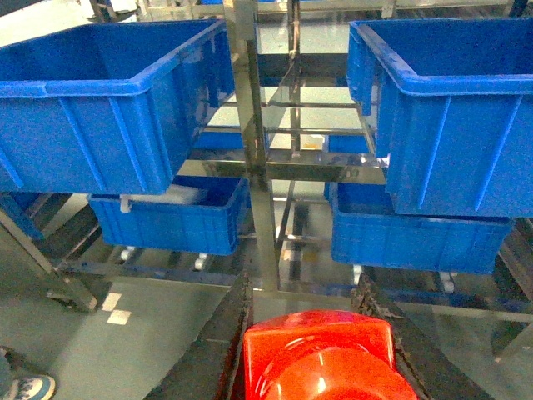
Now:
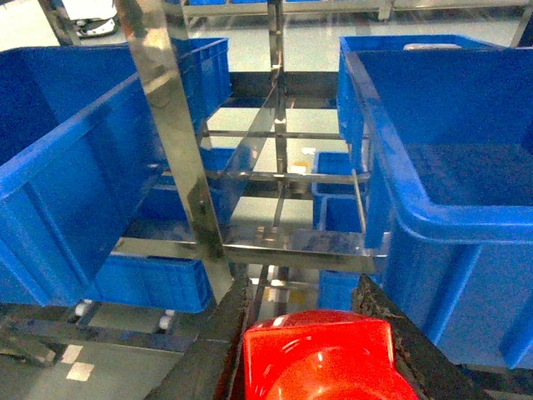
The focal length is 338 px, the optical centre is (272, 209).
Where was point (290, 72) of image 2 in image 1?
[305, 53]
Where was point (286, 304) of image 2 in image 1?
[300, 263]
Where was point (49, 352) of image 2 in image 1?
[92, 300]
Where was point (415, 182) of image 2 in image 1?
[410, 70]
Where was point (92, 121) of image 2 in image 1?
[180, 59]
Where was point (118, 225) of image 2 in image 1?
[185, 149]
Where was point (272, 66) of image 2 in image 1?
[289, 50]
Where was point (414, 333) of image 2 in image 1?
on the gripper
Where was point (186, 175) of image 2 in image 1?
[246, 98]
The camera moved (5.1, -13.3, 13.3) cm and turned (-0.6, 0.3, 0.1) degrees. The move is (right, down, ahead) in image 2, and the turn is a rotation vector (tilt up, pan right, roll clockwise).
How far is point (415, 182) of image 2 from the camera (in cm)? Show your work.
Match in image 1: (410, 70)
Lens distortion: small
With the camera's turn undone = (410, 70) rotated by (0.6, -0.3, -0.1) degrees = (408, 66)
Disparity in y = 66 - 182 = -116 px
Pixels from centre = 66 - 209 = -143 px
Depth = (focal length * move down - pixels from centre * move ahead) / disparity = (338 * (-13.3) - (-143) * 13.3) / (-116) = (-4495.4 - (-1901.9)) / (-116) = -2593.5 / (-116) = 22.4 cm
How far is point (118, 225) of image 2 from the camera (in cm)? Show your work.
Match in image 1: (185, 149)
Lens distortion: small
With the camera's turn undone = (185, 149) rotated by (0.6, -0.3, -0.1) degrees = (183, 145)
Disparity in y = 145 - 225 = -80 px
Pixels from centre = 145 - 209 = -64 px
Depth = (focal length * move down - pixels from centre * move ahead) / disparity = (338 * (-13.3) - (-64) * 13.3) / (-80) = (-4495.4 - (-851.2)) / (-80) = -3644.2 / (-80) = 45.6 cm
